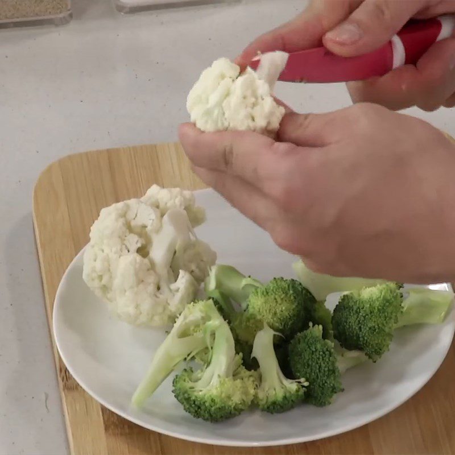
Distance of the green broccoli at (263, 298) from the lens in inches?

About 26.4 inches from the camera.

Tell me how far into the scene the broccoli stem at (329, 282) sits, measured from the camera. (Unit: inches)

Maybe 27.5 inches.

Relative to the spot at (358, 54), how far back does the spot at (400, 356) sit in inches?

3.5 inches more distance.

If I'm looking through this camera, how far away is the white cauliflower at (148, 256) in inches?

27.3 inches, roughly.

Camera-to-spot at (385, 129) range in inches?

That's 22.0 inches.

